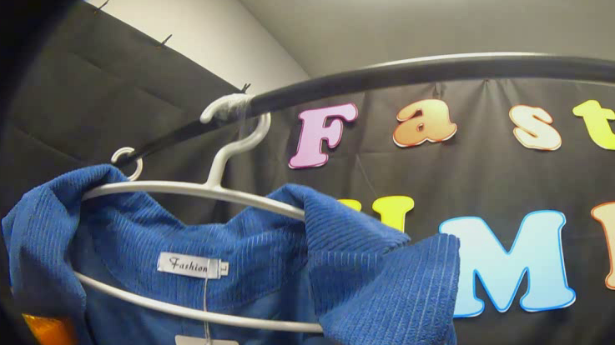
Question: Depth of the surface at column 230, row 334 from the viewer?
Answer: 6.0 inches.

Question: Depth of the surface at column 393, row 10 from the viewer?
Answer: 68.8 inches.

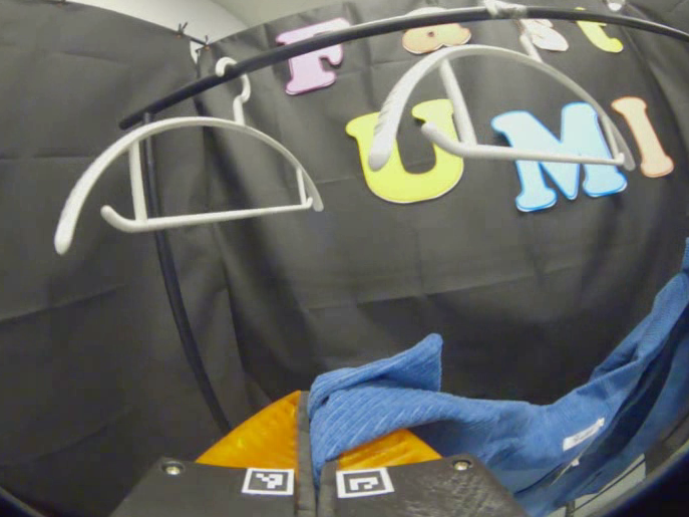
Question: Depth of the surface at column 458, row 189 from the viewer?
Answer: 31.6 inches.

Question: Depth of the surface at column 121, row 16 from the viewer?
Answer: 25.4 inches.

